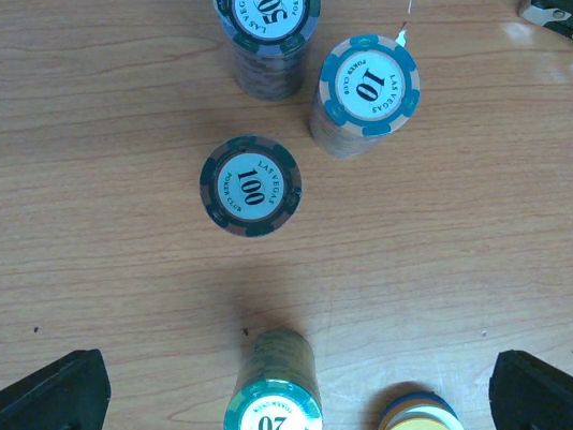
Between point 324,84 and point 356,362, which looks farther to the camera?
point 356,362

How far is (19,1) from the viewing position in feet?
0.74

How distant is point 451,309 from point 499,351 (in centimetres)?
3.9

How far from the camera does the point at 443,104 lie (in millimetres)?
233

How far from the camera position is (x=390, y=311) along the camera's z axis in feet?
0.77

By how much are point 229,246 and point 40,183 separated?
10.7cm

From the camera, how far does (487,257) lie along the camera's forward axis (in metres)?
0.24

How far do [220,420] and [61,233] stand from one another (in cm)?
13.6

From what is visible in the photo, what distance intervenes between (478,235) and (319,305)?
99 mm

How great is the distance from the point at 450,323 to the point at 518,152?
105mm

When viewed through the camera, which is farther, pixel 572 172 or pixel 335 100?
pixel 572 172

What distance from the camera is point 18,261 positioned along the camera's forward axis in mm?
229

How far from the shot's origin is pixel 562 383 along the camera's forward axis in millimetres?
71

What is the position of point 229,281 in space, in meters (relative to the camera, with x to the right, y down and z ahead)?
(-0.032, 0.037, 0.232)

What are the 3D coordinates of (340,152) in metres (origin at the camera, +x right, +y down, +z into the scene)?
(0.028, -0.032, 0.216)

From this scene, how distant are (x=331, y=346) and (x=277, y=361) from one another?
0.06 metres

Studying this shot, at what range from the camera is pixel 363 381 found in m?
0.23

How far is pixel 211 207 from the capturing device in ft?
0.53

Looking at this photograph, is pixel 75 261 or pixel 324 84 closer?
pixel 324 84

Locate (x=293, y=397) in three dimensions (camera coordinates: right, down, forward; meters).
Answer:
(0.003, 0.073, 0.166)

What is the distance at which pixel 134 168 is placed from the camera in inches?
9.04
